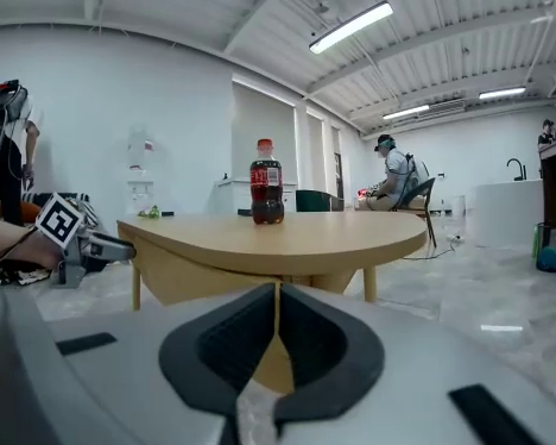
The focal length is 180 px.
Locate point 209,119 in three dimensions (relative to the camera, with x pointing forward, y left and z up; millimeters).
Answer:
(2079, 928, 1356)

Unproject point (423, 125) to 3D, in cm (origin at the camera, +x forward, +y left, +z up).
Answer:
(355.8, -391.2, 245.1)

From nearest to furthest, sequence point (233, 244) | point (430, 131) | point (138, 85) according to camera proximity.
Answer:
point (233, 244), point (138, 85), point (430, 131)

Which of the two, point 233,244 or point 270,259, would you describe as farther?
point 233,244

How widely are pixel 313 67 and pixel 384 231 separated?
3686mm

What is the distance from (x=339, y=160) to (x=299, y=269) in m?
4.888

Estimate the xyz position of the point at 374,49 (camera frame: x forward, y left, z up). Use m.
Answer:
(1.915, -1.615, 2.768)

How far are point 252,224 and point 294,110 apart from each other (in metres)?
3.854

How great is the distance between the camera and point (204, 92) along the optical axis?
6.497 feet

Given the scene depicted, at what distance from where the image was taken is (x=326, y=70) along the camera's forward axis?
8.538 ft

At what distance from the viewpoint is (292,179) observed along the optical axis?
3.358m

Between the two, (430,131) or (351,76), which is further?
(430,131)

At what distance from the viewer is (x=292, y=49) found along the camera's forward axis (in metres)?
2.074

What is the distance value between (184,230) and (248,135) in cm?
274.1

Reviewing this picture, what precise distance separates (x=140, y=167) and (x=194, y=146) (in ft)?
2.442

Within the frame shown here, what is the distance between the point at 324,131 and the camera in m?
4.060

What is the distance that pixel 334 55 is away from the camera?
2168 mm

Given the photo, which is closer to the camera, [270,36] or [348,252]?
[348,252]

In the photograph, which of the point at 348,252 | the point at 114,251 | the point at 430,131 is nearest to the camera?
the point at 348,252

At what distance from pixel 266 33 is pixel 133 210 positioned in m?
2.837

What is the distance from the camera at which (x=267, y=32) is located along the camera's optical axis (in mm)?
1713

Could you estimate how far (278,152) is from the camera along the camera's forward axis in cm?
308.8

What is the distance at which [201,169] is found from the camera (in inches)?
81.34
